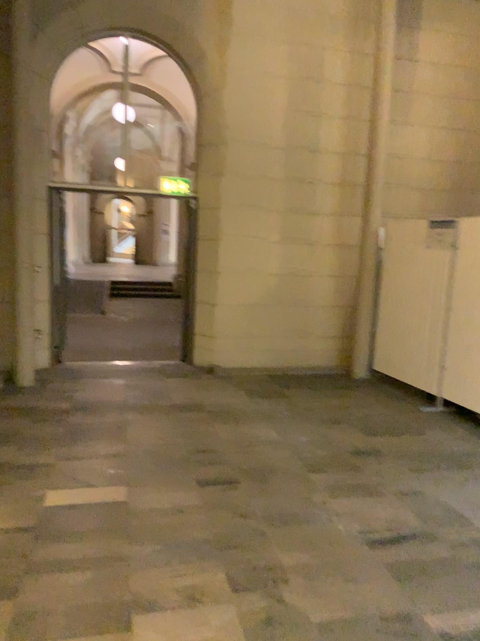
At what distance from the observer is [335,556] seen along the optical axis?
9.14 feet

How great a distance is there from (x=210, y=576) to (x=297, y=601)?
0.44 meters

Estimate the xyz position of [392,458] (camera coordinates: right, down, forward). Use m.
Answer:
(1.19, 1.12, 4.11)

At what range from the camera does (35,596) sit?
2367 mm

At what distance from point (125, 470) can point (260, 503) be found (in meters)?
0.99

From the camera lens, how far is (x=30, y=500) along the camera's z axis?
3203 mm

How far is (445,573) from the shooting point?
8.80ft

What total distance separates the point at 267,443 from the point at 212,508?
1153 millimetres

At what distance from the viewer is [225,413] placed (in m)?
4.94

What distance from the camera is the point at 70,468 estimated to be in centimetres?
367

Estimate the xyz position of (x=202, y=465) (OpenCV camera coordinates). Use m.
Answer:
(-0.26, 1.10, 3.82)

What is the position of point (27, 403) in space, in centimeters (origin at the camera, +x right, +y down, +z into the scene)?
(-198, 84, 495)

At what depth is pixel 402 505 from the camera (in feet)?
11.0

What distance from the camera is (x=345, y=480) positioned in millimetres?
3686

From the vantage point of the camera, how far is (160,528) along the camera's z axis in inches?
117
